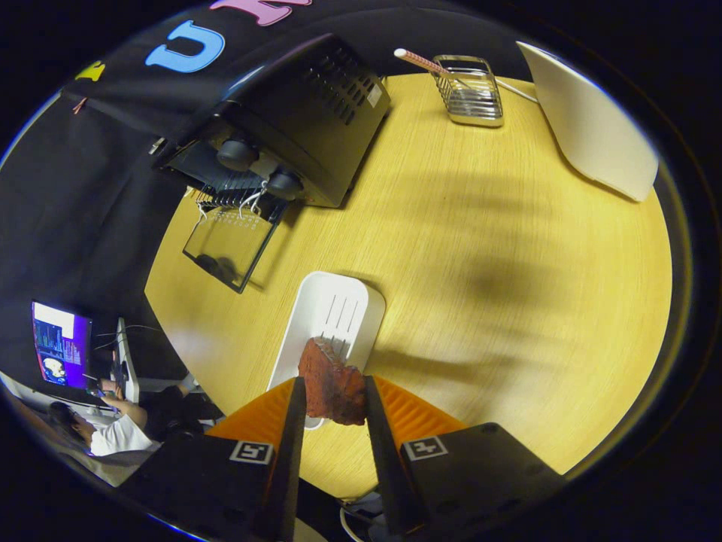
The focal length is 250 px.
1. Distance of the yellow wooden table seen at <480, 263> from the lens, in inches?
roughly 8.3 in
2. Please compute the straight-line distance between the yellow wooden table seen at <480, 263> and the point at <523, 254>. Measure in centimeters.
roughly 4.6 cm
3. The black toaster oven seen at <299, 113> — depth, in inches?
roughly 7.1 in
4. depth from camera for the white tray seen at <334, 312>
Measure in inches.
roughly 9.8 in
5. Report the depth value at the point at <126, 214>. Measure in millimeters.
roughly 767 mm
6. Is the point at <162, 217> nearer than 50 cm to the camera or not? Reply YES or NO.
NO
